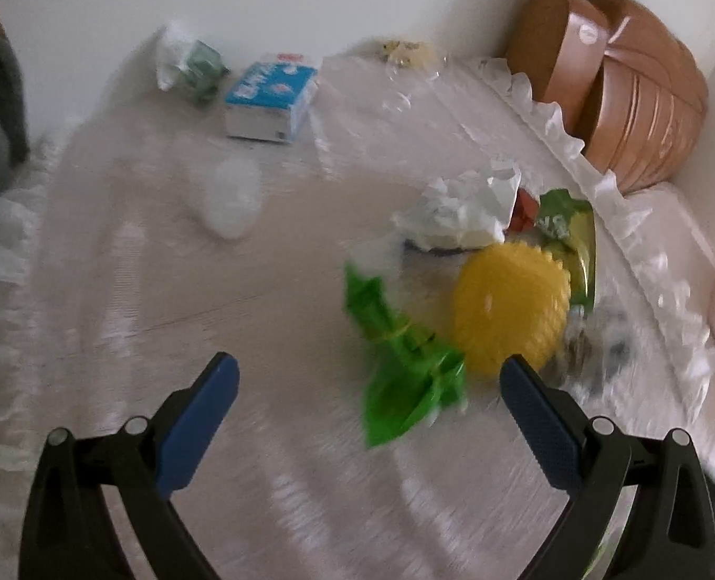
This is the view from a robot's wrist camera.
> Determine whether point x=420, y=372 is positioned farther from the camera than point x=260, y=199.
no
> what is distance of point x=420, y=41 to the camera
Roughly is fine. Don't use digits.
three hundred forty-nine millimetres
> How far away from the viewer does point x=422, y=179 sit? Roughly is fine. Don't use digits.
two hundred sixty-two millimetres
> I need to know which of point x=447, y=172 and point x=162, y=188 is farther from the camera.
point x=447, y=172
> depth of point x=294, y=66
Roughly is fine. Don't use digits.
two hundred fifty millimetres
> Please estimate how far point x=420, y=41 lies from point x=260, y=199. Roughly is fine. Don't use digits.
three hundred forty-two millimetres
